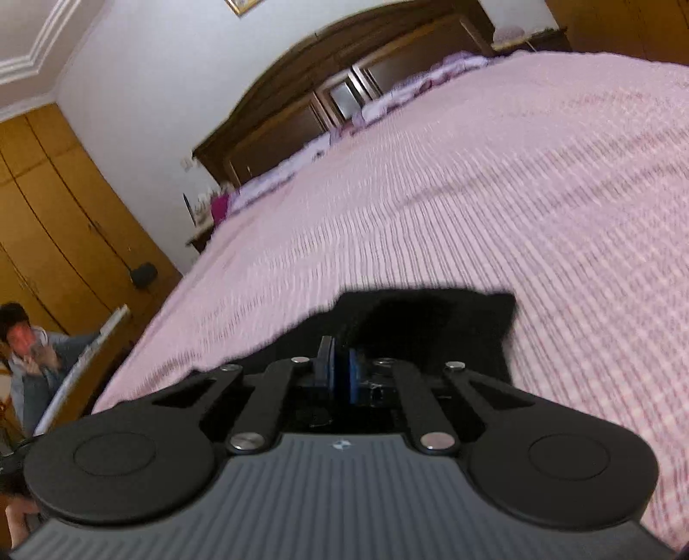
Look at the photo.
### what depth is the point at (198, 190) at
roughly 2.28 metres

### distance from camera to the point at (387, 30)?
roughly 1.54 metres

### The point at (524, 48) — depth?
roughly 1.19 metres

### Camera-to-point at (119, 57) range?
roughly 1.67 metres

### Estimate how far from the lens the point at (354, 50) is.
roughly 1.63 metres

